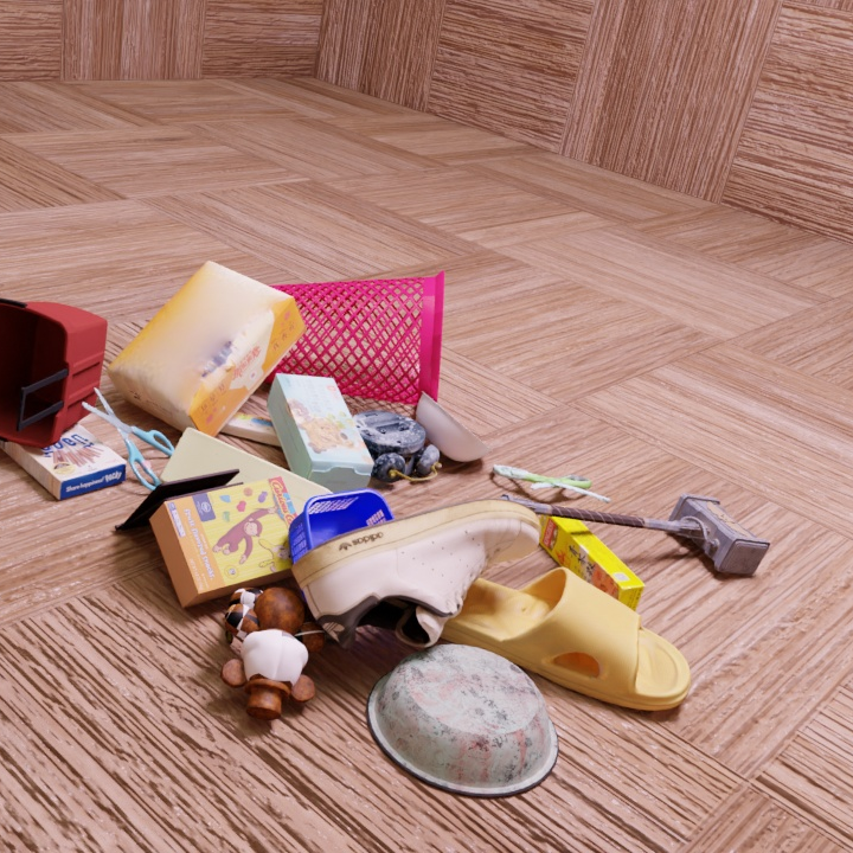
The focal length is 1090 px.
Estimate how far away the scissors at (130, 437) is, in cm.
117.2
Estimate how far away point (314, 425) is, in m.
1.202
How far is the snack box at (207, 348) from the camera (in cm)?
128.3
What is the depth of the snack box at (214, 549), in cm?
100.1
